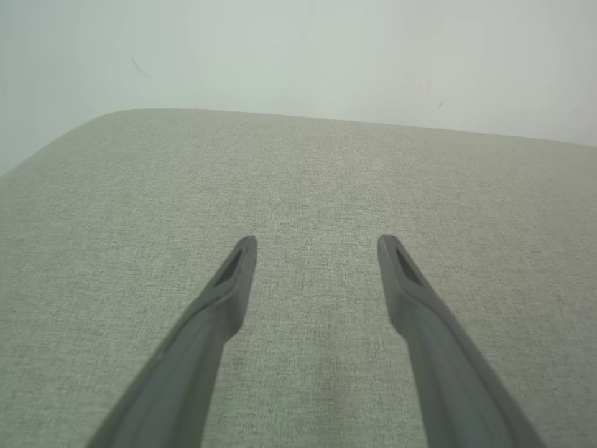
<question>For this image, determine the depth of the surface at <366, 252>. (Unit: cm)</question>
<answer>About 21.4 centimetres.</answer>
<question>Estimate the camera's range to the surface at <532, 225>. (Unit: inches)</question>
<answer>About 9.6 inches.</answer>
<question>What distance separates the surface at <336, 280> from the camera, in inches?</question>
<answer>About 7.8 inches.</answer>
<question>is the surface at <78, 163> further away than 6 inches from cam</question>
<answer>Yes.</answer>
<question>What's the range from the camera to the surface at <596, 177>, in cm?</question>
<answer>About 32.2 centimetres.</answer>
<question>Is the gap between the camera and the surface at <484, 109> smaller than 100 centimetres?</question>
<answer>Yes.</answer>
